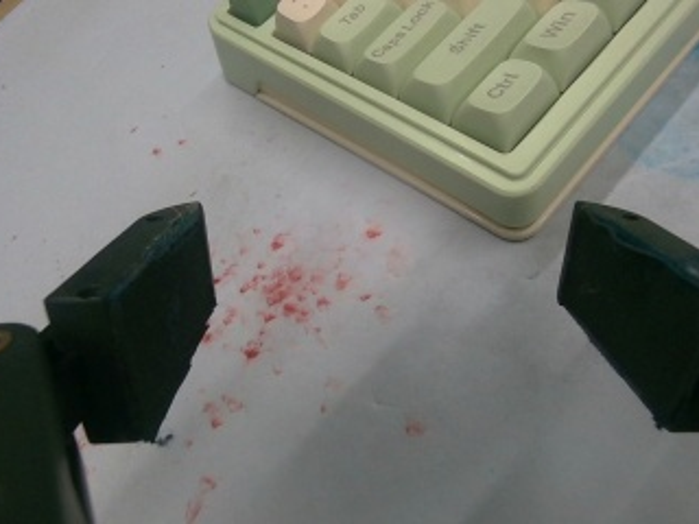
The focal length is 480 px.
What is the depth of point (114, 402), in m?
0.073
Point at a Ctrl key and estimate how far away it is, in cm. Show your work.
Pixel: (512, 99)
Endpoints: (477, 138), (539, 67)
Span in pixels = √((539 - 477)² + (138 - 67)²) = 94 px
Real span ≈ 2.2 cm
Depth = focal length · real span / span in pixels = 480 · 2.2 / 94 = 11.2 cm
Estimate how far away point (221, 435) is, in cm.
13.0
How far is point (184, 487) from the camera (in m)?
0.126
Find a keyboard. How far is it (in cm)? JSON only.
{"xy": [479, 92], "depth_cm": 11.9}
